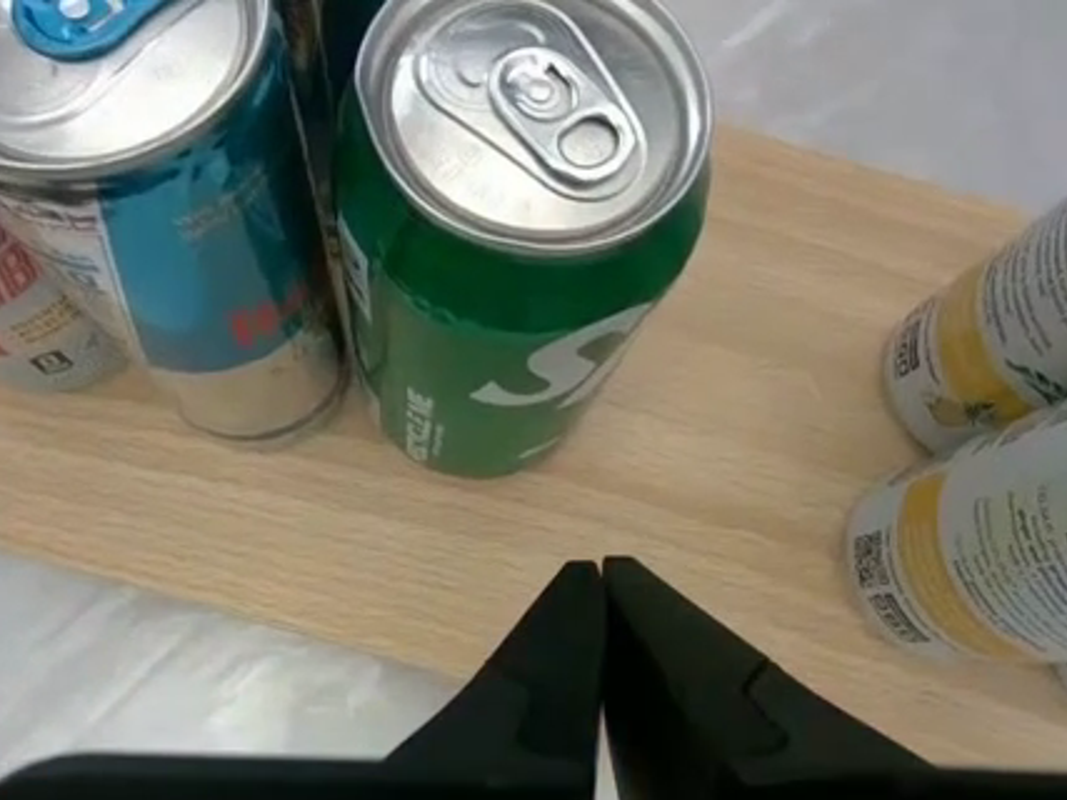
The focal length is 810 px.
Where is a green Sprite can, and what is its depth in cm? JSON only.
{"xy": [523, 136], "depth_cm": 11.8}
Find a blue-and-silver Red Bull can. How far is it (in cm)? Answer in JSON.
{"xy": [101, 108], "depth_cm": 10.3}
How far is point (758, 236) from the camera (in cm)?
26.1
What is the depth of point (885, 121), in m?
0.332
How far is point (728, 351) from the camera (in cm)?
24.9
